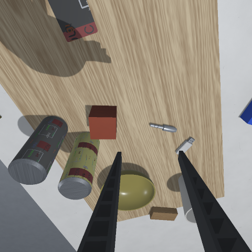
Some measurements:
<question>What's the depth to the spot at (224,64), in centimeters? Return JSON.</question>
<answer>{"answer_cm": 32.6}</answer>
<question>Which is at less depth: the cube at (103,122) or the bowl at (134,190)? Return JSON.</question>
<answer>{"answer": "cube"}</answer>
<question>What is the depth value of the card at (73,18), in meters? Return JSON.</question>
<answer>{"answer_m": 0.286}</answer>
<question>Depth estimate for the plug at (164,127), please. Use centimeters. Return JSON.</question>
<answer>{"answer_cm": 38.1}</answer>
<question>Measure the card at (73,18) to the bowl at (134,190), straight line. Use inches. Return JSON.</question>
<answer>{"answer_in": 16.3}</answer>
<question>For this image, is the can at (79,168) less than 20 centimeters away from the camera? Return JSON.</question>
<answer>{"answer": false}</answer>
